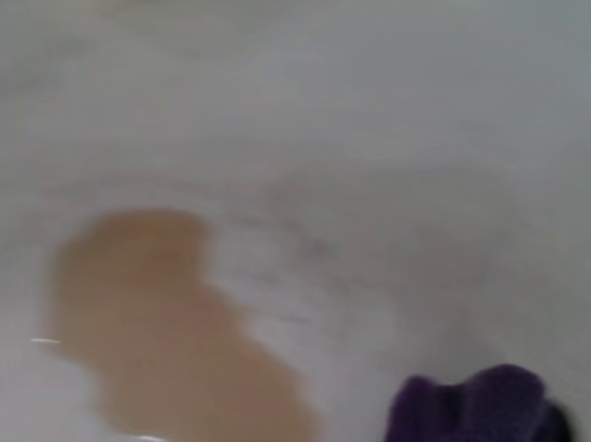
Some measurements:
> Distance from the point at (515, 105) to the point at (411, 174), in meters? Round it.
approx. 0.06 meters
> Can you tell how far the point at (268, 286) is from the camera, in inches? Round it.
approx. 10 inches
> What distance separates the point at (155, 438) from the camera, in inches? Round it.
approx. 9 inches
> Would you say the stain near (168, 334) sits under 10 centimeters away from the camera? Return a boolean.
false
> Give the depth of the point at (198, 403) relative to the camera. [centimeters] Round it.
approx. 23 centimeters
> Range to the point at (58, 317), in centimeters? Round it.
approx. 26 centimeters
